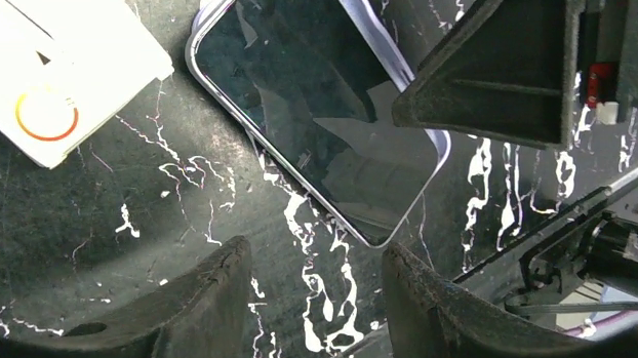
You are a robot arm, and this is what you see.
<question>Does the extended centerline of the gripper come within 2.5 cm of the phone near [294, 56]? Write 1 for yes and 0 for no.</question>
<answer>1</answer>
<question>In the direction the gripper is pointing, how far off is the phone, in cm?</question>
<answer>10.2 cm</answer>
